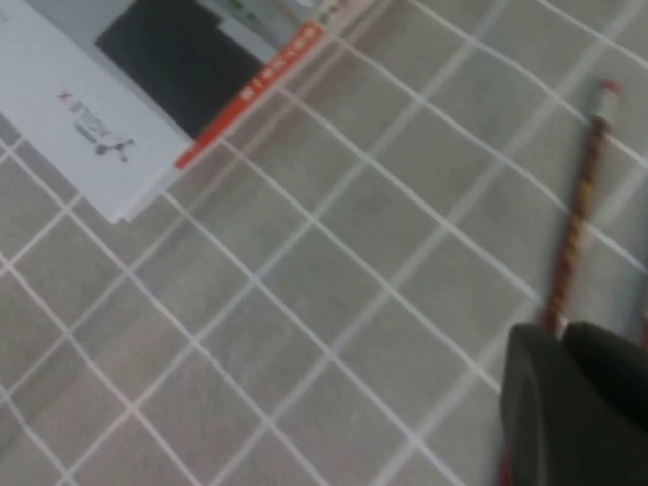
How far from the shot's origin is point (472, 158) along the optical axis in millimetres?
284

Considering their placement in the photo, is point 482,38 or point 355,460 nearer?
point 355,460

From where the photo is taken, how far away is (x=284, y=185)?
294 millimetres

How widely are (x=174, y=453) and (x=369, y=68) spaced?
0.665 feet

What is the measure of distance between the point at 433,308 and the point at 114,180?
0.157m

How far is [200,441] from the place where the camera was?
265mm

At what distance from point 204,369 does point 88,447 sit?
60 millimetres

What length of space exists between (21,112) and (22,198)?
0.140 ft

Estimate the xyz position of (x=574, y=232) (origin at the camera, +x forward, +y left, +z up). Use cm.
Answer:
(26.6, -11.1, 0.8)

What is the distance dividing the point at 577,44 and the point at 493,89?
0.045 meters

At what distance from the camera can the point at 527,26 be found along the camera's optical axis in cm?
29.9

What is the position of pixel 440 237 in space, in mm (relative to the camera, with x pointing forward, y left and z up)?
(276, -56, 6)

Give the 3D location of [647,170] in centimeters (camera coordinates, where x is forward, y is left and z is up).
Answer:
(27.1, -14.6, 3.5)

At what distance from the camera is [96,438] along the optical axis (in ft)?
0.892

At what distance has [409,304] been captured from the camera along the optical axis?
0.269 meters

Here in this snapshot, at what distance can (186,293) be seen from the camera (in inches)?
11.24

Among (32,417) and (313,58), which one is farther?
(313,58)

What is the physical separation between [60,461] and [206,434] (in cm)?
6.6

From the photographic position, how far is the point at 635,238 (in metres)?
0.264

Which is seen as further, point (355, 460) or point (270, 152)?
point (270, 152)

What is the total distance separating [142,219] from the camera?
0.299 metres
